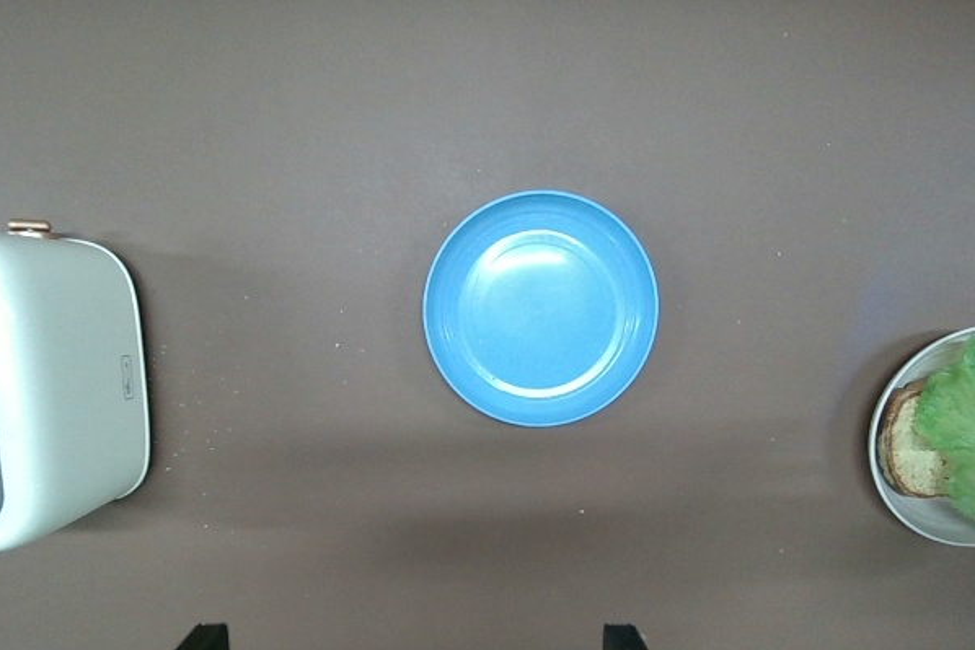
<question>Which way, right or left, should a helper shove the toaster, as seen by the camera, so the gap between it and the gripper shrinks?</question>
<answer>right</answer>
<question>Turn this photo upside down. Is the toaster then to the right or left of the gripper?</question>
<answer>right</answer>
